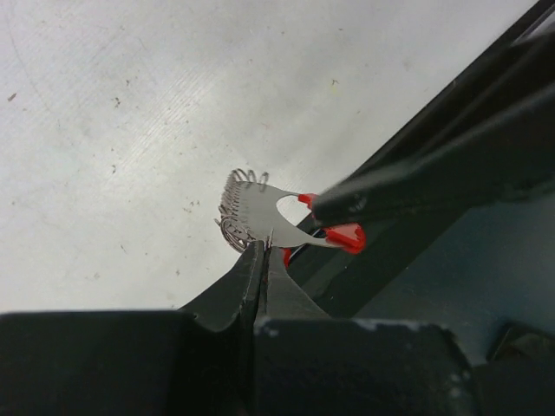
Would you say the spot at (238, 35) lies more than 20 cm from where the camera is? yes
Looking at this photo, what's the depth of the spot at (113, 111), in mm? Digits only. 399
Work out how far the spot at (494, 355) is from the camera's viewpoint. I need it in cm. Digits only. 56.0
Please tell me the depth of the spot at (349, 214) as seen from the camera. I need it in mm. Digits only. 107
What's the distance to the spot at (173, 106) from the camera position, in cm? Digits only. 40.8
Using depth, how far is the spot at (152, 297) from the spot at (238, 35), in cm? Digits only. 35.4
